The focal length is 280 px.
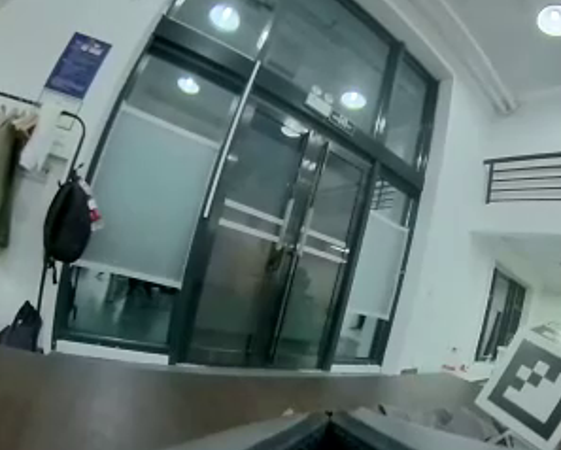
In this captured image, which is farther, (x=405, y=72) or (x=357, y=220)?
(x=405, y=72)

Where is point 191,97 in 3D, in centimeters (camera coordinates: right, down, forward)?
(-75.1, -107.4, 235.9)

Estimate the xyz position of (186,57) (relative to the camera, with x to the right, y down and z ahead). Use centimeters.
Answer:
(-81.1, -141.5, 230.0)

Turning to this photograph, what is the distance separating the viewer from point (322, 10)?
9.849 ft

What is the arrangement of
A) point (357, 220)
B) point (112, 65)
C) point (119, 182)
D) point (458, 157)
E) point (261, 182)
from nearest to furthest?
point (112, 65), point (119, 182), point (261, 182), point (357, 220), point (458, 157)

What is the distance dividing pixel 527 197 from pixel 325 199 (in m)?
3.055

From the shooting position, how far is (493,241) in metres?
4.023

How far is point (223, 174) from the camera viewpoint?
7.989 ft

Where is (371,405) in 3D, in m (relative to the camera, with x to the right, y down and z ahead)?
(0.158, 0.323, 0.433)

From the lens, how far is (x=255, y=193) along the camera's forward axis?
256.2 cm

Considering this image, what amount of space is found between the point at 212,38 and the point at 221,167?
1.138 m

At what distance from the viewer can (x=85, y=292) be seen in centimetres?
197.3

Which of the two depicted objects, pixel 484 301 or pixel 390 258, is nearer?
pixel 390 258

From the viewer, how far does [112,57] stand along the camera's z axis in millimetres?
1761

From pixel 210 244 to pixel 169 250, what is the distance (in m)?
0.333

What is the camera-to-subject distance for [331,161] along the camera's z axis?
115.17 inches

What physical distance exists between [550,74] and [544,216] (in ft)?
7.561

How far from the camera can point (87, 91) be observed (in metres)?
1.694

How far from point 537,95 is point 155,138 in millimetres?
5406

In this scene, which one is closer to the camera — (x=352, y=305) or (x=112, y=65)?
(x=112, y=65)

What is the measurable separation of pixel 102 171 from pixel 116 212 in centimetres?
32.4

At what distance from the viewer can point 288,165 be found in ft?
8.885

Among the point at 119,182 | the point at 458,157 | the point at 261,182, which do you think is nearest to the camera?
the point at 119,182
